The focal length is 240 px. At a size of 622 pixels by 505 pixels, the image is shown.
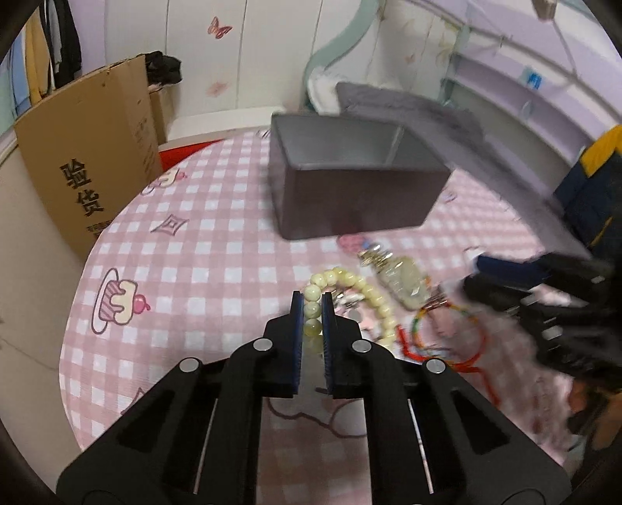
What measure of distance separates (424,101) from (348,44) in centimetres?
55.2

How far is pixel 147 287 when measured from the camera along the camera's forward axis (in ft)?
0.448

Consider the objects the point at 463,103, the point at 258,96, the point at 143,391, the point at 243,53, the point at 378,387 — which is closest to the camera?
the point at 378,387

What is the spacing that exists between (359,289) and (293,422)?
0.314 feet

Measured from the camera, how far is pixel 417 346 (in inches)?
5.46

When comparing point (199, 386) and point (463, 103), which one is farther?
point (463, 103)

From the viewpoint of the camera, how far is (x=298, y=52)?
101.2 centimetres

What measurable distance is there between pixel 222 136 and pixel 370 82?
3.262 feet

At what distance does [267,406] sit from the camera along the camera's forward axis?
0.105m

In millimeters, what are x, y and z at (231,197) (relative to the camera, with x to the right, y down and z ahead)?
(-73, -37, 206)

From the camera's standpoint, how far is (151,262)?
0.491 ft

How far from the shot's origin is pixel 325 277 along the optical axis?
0.153m

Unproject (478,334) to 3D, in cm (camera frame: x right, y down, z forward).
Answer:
(13.2, 7.6, 14.7)

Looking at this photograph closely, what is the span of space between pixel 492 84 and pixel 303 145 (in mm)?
1741

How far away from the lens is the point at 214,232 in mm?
178

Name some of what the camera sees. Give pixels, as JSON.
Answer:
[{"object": "cream bead bracelet", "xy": [350, 284]}]

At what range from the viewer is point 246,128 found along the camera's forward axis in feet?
3.247
